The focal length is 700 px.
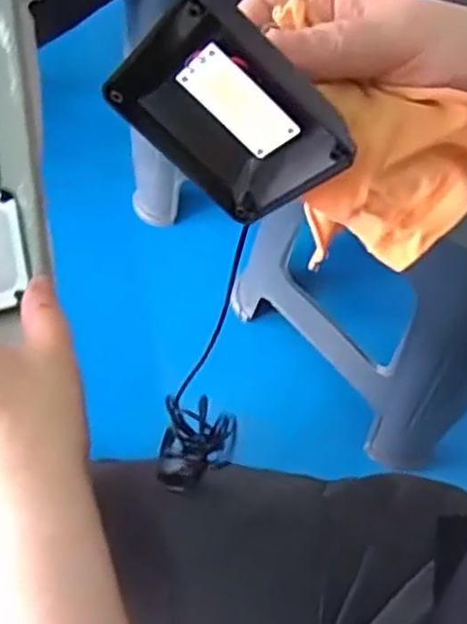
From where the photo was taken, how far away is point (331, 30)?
257 millimetres

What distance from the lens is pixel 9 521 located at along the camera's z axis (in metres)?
0.237

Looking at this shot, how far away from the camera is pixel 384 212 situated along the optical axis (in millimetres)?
275

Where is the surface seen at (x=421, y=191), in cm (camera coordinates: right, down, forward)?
(7.5, -4.8, 27.9)

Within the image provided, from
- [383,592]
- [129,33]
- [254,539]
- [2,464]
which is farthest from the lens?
[129,33]

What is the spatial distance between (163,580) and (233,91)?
344mm

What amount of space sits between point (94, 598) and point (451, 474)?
0.933 m

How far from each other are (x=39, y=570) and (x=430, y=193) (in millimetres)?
199

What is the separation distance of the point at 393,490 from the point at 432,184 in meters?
0.258

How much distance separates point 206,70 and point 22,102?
0.199 metres

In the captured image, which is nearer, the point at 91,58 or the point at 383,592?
the point at 383,592

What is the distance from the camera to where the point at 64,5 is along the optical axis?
32.86 inches

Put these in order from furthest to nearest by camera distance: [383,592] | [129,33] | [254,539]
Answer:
[129,33] → [254,539] → [383,592]

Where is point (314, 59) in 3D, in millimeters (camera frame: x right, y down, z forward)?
(30, -95, 258)

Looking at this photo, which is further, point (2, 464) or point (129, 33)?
point (129, 33)

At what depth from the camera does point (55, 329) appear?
0.984 feet

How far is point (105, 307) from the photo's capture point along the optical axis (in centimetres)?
102.4

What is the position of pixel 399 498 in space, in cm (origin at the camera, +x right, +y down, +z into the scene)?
(10.5, 11.8, 46.3)

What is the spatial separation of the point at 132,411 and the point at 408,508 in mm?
632

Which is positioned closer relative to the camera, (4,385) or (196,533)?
(4,385)

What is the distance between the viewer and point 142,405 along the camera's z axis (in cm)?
103.1

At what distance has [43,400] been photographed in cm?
26.9

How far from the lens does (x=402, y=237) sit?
27.8cm
